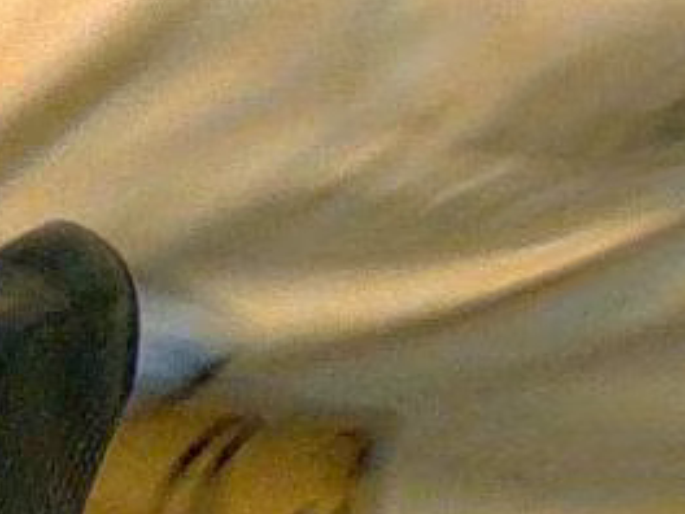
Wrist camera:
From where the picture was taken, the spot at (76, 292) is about 9.4 centimetres away.
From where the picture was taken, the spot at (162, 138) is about 33.1 centimetres away.
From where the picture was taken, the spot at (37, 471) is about 8.2 centimetres away.
